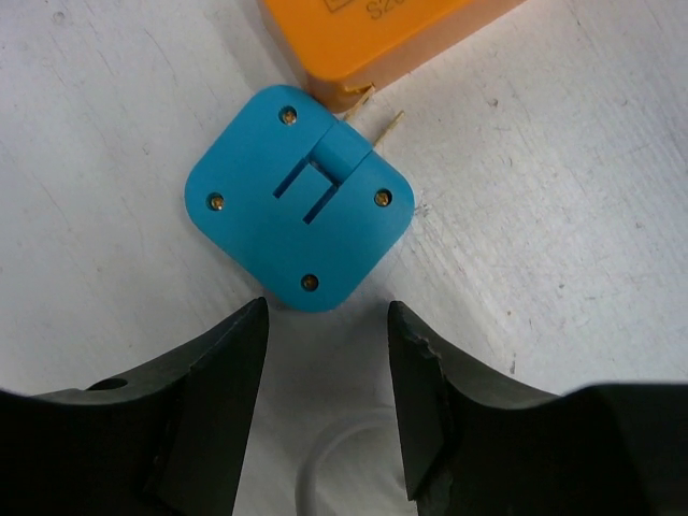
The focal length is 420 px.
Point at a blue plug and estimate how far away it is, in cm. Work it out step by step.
Pixel: (292, 192)
Edge pixels: (223, 133), (374, 264)
Span in pixels = sqrt((374 - 223)^2 + (264 - 133)^2) = 200 px
True span ≈ 6.3 cm
Depth = focal length * true span / span in pixels = 420 * 6.3 / 200 = 13.2 cm
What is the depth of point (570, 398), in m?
0.04
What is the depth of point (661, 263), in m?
0.15
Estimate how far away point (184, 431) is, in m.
0.07
